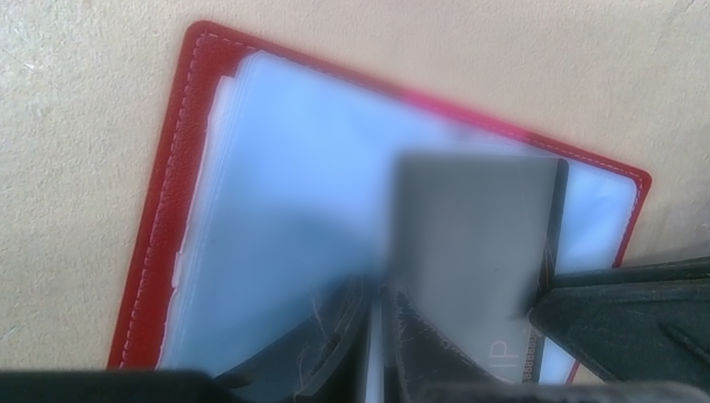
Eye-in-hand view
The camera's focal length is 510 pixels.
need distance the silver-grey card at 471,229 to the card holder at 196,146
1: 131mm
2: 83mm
2
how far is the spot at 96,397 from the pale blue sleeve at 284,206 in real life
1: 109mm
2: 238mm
1
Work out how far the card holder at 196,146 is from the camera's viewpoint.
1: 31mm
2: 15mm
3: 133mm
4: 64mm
3
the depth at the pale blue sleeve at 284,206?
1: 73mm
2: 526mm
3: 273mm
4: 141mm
4
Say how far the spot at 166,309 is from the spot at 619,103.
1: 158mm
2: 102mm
1
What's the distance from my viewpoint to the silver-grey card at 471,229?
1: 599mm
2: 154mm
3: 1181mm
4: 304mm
2
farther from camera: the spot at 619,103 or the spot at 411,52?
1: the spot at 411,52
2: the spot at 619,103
2
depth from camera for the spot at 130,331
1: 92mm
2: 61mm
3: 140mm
3
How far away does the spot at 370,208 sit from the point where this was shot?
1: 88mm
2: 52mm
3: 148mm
3
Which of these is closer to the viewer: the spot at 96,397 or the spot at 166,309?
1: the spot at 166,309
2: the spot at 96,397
2
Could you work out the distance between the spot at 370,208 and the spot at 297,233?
22mm
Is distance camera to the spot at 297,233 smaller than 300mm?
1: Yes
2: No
1
